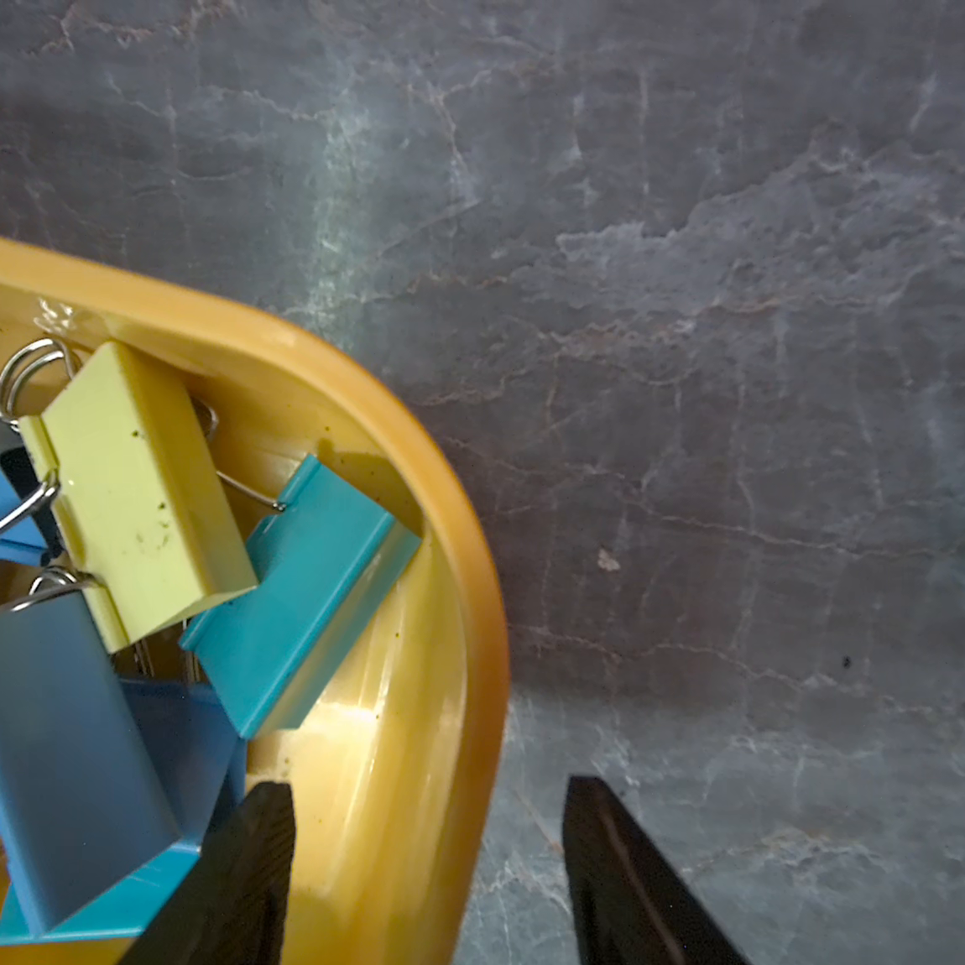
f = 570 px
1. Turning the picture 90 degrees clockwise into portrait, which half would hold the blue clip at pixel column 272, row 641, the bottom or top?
top
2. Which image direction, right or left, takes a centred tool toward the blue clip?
left
